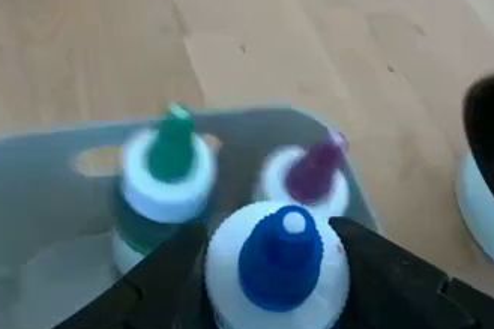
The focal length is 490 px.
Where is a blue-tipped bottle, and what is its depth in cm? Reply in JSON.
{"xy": [275, 274], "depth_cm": 7.8}
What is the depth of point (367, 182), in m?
0.276
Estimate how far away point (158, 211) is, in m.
0.144
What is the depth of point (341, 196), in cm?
14.7
